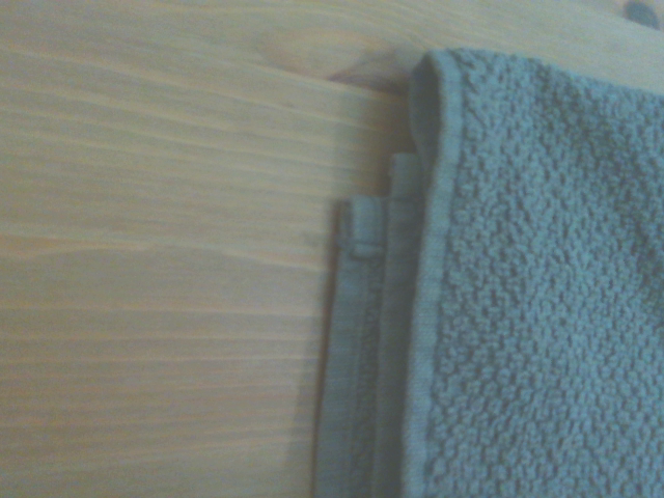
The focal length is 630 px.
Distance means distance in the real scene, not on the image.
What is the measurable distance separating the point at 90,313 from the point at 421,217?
3.27 inches

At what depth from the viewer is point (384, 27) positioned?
18.0 cm

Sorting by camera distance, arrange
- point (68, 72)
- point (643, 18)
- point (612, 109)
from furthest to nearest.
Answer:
1. point (643, 18)
2. point (612, 109)
3. point (68, 72)

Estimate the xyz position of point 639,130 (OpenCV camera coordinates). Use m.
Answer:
(0.089, -0.036, 0.181)

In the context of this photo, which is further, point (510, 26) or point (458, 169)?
point (510, 26)

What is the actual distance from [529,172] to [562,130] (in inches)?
0.75

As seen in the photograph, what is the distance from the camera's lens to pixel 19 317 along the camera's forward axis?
0.129 m

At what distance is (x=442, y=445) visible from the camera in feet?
0.479

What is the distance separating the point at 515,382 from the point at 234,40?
0.110m

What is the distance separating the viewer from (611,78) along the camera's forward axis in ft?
0.736

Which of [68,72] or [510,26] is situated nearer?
[68,72]

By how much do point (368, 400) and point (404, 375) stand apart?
0.036 feet

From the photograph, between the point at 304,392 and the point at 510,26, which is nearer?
the point at 304,392

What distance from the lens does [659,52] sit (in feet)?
0.784

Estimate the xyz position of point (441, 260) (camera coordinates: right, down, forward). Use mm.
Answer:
(27, 1, 153)

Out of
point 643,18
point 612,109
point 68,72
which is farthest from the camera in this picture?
point 643,18

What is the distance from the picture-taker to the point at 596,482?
166 millimetres

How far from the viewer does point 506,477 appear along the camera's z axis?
152 millimetres

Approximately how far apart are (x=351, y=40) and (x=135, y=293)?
0.296 ft

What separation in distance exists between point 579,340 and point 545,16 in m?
0.112

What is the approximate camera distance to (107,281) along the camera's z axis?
0.138m

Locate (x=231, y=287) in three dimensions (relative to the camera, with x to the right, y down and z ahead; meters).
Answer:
(-0.023, 0.008, 0.151)

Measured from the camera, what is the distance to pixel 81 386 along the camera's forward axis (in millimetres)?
133
